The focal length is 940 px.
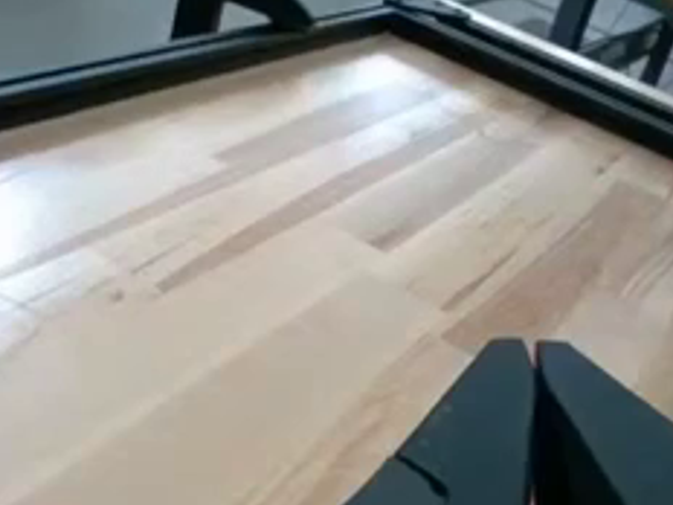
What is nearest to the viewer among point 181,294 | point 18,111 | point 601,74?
point 181,294

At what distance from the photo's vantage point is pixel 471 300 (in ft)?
1.470

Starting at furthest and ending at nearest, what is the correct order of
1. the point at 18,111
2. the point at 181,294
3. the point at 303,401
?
the point at 18,111 → the point at 181,294 → the point at 303,401

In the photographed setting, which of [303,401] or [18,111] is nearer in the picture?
[303,401]

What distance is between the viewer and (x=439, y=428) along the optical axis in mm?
81

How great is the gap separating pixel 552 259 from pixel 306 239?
0.141 metres

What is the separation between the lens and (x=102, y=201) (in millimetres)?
443

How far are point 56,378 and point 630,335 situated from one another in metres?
0.269

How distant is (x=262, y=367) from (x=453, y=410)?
289 mm

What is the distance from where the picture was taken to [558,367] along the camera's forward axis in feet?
0.312

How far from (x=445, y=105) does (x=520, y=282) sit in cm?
23.4

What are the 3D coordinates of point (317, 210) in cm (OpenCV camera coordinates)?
(-0.8, -2.2, 48.6)

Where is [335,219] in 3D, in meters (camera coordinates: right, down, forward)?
(0.001, -0.017, 0.485)

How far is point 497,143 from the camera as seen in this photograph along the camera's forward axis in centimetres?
63.7

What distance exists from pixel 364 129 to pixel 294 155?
73 millimetres

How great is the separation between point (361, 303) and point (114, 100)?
20.6cm

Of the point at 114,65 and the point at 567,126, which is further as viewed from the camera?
the point at 567,126

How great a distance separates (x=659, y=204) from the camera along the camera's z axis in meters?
0.615

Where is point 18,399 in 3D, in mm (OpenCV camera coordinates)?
(-104, 48, 329)

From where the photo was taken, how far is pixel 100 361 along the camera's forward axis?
13.92 inches

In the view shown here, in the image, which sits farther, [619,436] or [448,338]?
[448,338]

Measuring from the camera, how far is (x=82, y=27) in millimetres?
2781

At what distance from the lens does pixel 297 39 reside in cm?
67.8
